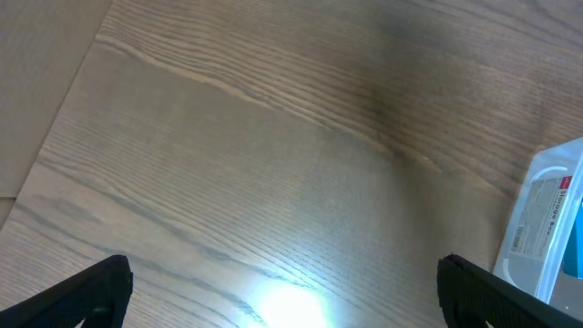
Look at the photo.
gap between jaw tips and the container at pixel (x=547, y=204)? Use cm.
31.3

